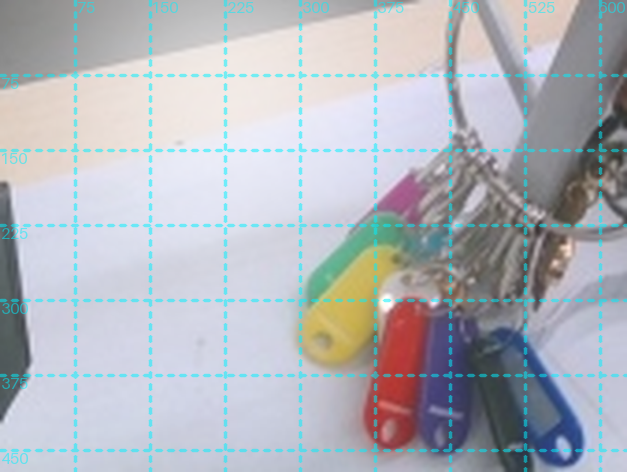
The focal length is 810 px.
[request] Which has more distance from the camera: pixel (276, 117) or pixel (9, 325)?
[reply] pixel (276, 117)
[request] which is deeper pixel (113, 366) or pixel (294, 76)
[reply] pixel (294, 76)
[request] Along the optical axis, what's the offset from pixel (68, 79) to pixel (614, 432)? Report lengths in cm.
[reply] around -10.0 centimeters
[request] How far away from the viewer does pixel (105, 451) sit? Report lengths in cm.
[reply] around 23.9 centimeters
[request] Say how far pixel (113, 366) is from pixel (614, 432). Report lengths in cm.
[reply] around 16.6 centimeters
